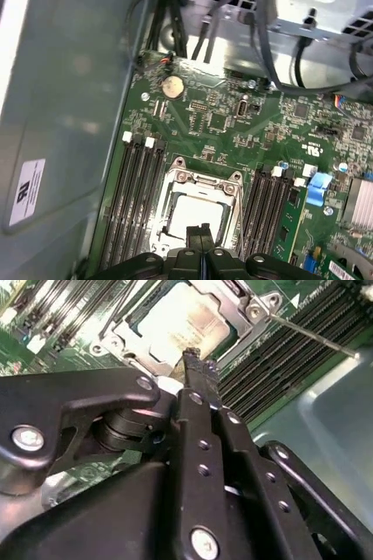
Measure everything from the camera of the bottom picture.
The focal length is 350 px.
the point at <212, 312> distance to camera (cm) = 19.4
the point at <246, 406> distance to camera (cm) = 23.7
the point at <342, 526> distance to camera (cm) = 10.0
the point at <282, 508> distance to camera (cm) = 8.8
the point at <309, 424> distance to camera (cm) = 21.8
